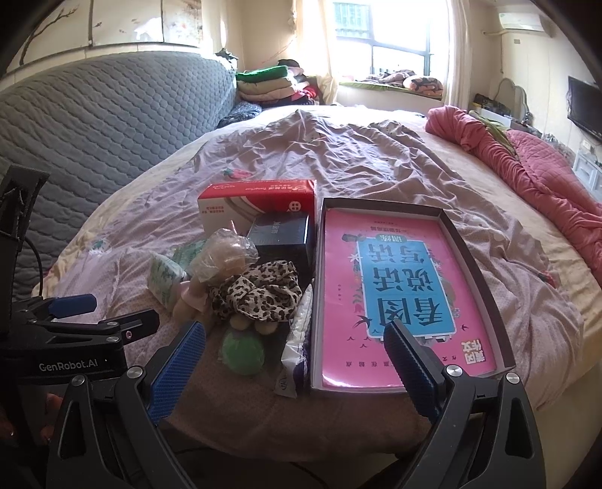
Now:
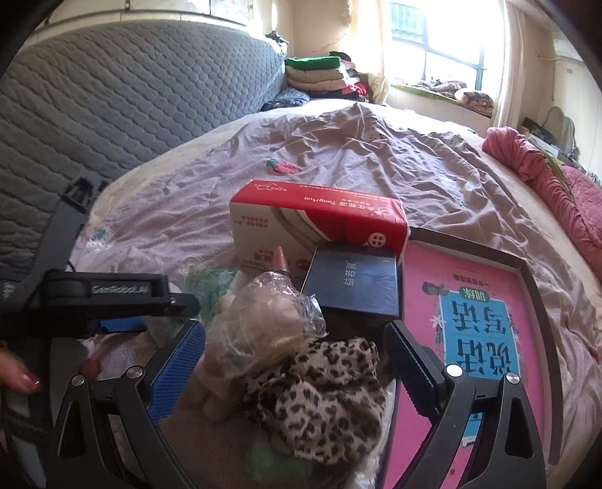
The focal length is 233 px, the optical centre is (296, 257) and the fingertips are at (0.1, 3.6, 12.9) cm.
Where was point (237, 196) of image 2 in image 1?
[201, 195]
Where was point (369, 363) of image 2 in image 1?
[286, 270]
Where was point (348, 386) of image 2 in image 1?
[273, 283]
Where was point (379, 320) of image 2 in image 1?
[294, 249]
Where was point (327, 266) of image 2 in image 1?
[261, 226]
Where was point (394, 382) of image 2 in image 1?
[310, 287]
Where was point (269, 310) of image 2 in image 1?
[222, 243]
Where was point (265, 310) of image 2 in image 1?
[220, 243]
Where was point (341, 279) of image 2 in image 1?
[270, 231]
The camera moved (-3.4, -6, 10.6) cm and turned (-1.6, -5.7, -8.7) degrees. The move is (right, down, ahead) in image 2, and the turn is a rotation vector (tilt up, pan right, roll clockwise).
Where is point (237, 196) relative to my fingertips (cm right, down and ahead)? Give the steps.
Match in image 1: (201, 195)
Lens distortion: too large to triangulate
Estimated depth ≈ 23.0 cm
Right of the camera ≈ -6.1 cm
Down from the camera ≈ -6.3 cm
Offset = (right, down, depth) − fingertips = (-6.1, -6.3, 23.0) − (0.1, 3.6, 12.9) = (-6.2, -9.9, 10.1) cm
Would the fingertips close on that exact spot? no
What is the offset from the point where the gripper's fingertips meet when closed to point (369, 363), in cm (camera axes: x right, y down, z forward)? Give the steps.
Match in image 1: (286, 270)
Lens distortion: too large to triangulate
Estimated depth ≈ 12.8 cm
Right of the camera ≈ 4.5 cm
Down from the camera ≈ 6.6 cm
Offset = (right, down, depth) − fingertips = (4.5, 6.6, 12.8) − (0.1, 3.6, 12.9) = (4.4, 3.0, -0.1) cm
Would the fingertips close on that exact spot? no
